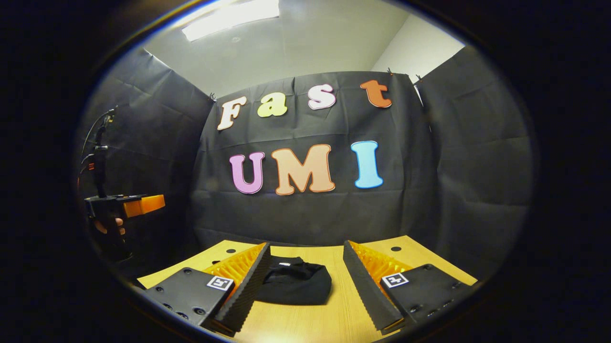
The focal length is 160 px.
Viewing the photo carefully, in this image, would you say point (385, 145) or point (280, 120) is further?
point (280, 120)

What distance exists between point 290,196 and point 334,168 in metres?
0.312

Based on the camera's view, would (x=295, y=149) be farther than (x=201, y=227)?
No

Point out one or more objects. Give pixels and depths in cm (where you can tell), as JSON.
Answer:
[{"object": "garment", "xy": [294, 287], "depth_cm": 40.2}, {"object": "table", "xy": [334, 319]}]

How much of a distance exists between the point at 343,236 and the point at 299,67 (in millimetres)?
1875

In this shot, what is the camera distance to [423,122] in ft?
2.305

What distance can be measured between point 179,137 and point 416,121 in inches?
63.63

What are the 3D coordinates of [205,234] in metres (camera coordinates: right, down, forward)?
(-0.791, 0.444, 1.045)

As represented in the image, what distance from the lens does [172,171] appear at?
0.823 metres

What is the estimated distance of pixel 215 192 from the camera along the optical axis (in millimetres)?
1031

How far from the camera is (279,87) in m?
0.973

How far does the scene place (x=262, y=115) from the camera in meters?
0.981

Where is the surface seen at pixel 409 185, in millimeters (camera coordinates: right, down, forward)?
(601, -8, 732)

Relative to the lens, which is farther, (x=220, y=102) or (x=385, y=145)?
(x=220, y=102)

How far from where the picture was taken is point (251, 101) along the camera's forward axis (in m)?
1.021

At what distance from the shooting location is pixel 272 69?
1.309m

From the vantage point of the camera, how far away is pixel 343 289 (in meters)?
0.391

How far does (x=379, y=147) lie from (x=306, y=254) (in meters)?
0.758
